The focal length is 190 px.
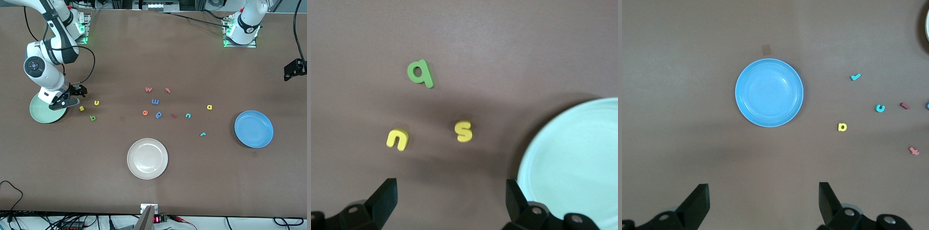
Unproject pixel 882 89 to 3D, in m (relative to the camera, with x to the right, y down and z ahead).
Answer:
(0.315, -0.083, 0.552)

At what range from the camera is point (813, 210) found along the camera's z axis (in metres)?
0.620

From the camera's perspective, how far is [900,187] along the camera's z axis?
602mm

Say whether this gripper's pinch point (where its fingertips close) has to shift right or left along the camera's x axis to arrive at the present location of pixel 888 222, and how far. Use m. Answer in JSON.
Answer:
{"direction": "right", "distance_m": 0.067}

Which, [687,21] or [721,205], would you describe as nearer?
[687,21]

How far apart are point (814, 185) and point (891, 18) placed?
0.548 meters

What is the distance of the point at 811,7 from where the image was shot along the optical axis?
51.9 centimetres

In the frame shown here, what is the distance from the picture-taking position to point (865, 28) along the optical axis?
525mm

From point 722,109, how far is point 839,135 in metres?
0.373

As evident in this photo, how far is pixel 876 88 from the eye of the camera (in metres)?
0.552

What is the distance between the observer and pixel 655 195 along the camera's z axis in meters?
0.620

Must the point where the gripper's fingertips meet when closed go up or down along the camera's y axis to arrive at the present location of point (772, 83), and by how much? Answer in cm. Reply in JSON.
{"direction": "up", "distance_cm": 16.1}

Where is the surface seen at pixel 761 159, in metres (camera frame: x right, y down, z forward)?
(-0.048, 0.136, 0.594)

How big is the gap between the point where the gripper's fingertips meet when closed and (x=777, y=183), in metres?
0.468

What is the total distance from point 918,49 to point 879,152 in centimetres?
32.4

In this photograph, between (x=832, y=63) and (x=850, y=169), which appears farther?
(x=850, y=169)

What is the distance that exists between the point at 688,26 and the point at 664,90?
0.205 metres

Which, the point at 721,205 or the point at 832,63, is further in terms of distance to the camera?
the point at 721,205

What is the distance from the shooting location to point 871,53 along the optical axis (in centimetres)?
53.6

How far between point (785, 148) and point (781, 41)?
1.059 ft

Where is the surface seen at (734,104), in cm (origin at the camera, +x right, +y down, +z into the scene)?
(-13.1, -3.8, 56.7)

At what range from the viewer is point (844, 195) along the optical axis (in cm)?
61.0

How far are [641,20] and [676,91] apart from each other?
221 mm

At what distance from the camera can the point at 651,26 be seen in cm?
53.4

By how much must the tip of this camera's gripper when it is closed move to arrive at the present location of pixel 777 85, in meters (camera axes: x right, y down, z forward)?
(0.011, -0.156, 0.387)
